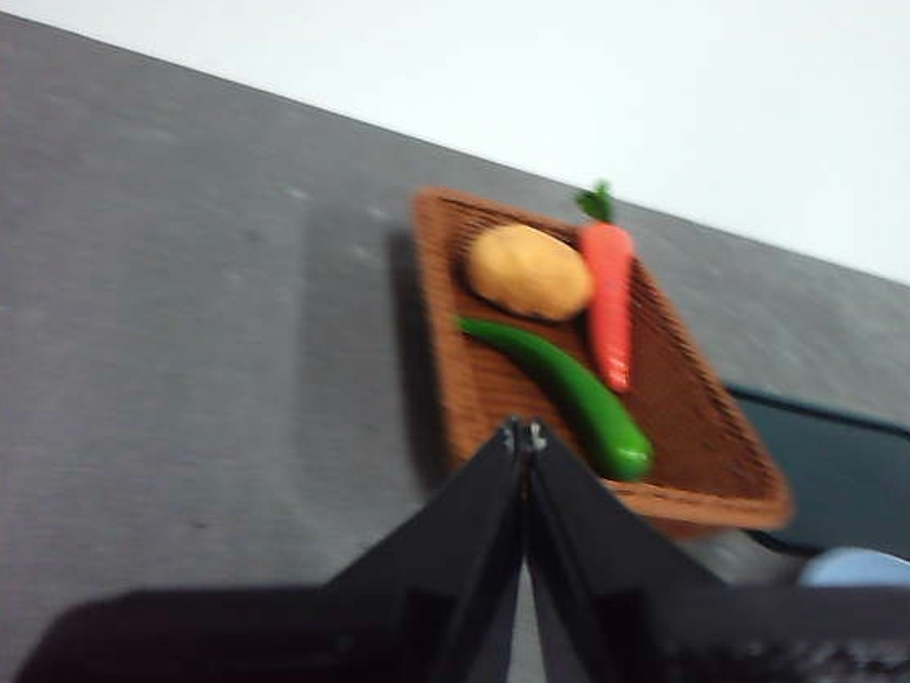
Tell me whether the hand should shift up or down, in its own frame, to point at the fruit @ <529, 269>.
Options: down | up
down
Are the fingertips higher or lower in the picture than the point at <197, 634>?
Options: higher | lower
higher
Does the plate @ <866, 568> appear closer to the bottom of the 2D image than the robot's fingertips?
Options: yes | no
yes
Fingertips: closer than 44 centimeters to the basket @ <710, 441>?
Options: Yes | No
Yes
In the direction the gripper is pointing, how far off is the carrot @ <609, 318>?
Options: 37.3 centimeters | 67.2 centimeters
37.3 centimeters
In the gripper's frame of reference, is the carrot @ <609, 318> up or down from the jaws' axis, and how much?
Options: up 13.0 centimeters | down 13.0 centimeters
down 13.0 centimeters
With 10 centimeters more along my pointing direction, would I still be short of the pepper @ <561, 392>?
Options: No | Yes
Yes
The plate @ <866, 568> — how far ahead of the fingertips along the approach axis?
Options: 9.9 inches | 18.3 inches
9.9 inches
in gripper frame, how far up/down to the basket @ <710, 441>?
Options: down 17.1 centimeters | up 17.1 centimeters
down 17.1 centimeters
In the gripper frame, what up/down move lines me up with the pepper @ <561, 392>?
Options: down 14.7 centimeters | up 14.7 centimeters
down 14.7 centimeters
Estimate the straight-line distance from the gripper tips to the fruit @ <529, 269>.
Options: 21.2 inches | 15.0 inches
15.0 inches
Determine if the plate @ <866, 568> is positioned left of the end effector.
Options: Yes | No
No
